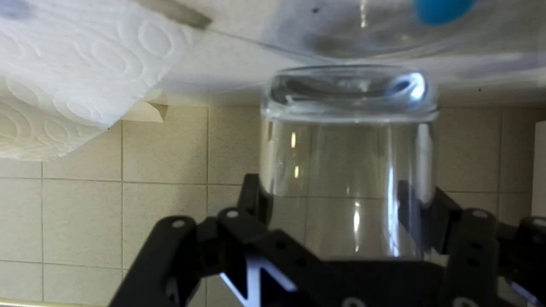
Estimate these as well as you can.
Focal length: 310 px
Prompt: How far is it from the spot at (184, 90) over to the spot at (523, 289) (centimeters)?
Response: My estimate is 24.4 cm.

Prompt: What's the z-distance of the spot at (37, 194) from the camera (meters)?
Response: Approximately 0.395 m.

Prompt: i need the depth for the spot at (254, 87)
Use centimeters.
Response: About 23.5 cm from the camera.

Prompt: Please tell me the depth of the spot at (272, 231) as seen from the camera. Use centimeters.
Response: Its depth is about 10.0 cm.

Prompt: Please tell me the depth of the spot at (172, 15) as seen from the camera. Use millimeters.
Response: 94 mm, roughly.

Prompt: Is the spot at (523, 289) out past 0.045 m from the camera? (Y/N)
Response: Y

